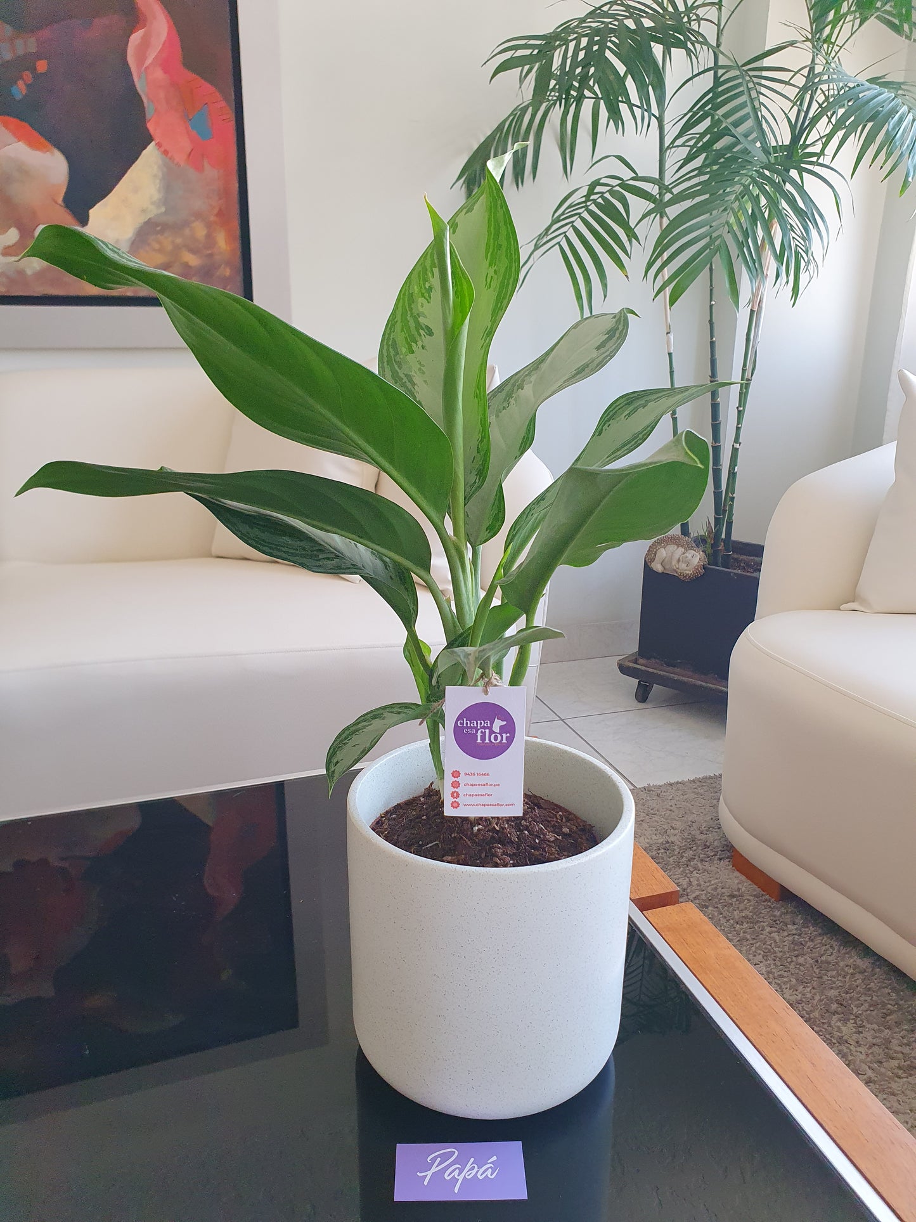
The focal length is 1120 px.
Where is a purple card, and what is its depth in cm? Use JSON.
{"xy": [461, 1172], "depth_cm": 77.9}
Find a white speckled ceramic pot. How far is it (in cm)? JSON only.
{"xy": [490, 947], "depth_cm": 75.1}
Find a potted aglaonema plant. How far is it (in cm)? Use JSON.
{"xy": [449, 444], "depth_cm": 71.8}
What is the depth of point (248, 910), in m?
1.015
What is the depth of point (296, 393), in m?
0.696
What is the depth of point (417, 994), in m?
0.772
